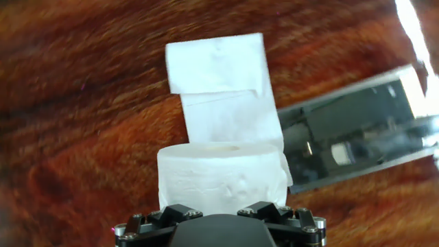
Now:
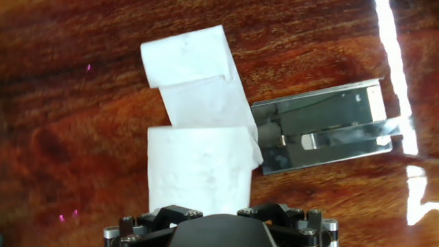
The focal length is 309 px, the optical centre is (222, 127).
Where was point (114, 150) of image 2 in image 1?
[119, 182]
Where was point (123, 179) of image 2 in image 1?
[132, 213]
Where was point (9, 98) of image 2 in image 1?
[0, 137]
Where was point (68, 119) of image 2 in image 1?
[65, 152]
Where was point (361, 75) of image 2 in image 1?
[392, 64]
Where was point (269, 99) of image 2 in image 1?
[287, 105]
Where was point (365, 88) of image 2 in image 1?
[399, 81]
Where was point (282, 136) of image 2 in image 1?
[308, 143]
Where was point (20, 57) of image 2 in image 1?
[7, 90]
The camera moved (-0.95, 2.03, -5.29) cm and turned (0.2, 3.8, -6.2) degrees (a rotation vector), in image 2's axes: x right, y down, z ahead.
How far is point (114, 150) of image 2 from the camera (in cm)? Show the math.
Match in image 1: (119, 182)
Lens distortion: small
Corrected for the turn = (119, 182) rotated by (-0.2, -3.8, 6.2) degrees = (90, 172)
Parallax in x = 90 - 114 = -24 px
Pixels from centre = 90 - 222 = -132 px
Depth = (focal length · move right - pixels from centre · move ahead) / parallax = (309 · (-0.95) - (-132) · (-5.29)) / (-24) = (-293.55 - 698.28) / (-24) = -991.83 / (-24) = 41.3 cm
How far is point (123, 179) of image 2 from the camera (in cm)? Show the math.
Match in image 1: (132, 213)
Lens distortion: small
Corrected for the turn = (132, 213) rotated by (-0.2, -3.8, 6.2) degrees = (100, 205)
Parallax in y = 205 - 179 = 26 px
Pixels from centre = 205 - 127 = 78 px
Depth = (focal length · move down - pixels from centre · move ahead) / parallax = (309 · 2.03 - 78 · (-5.29)) / 26 = (627.27 - (-412.62)) / 26 = 1039.89 / 26 = 40.0 cm
